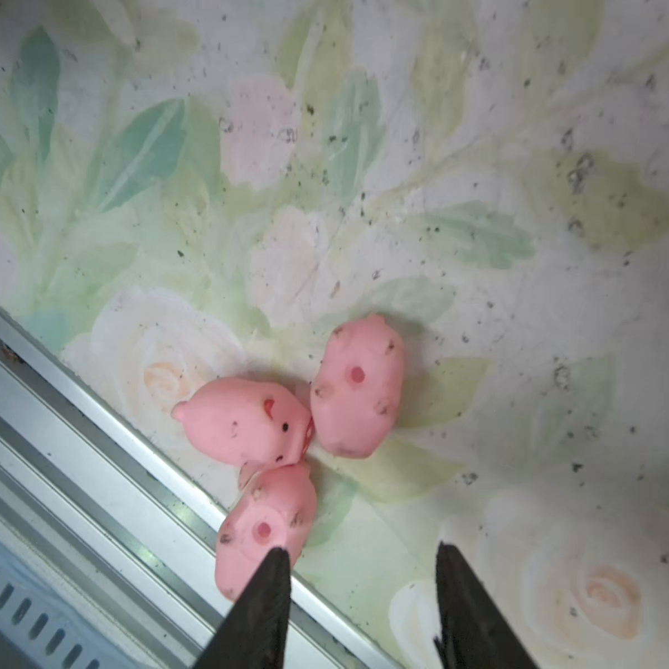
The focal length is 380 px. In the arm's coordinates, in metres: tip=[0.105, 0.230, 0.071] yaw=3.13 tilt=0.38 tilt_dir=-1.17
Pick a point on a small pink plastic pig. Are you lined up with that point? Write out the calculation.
Small pink plastic pig: pixel (355, 393)
Where the gripper would land: (381, 463)
Gap right in the image ≈ -0.006 m
Gap up in the image ≈ 0.034 m
Image right, in the arm's axes = (cos(yaw), sin(yaw)) = (cos(3.13), sin(3.13)) = (-1.000, 0.012)
Image up, in the arm's axes = (-sin(yaw), cos(yaw)) = (-0.012, -1.000)
Move = gap right × image right + gap up × image up = -0.006 × (-1.000, 0.012) + 0.034 × (-0.012, -1.000) = (0.006, -0.034) m
Target = tip + move = (0.105, 0.230) + (0.006, -0.034) = (0.111, 0.196) m
Distance to move = √(0.006² + (-0.034)²) = 0.035 m
Lined up (within 0.02 m)? 0.035 ≥ 0.02, so no
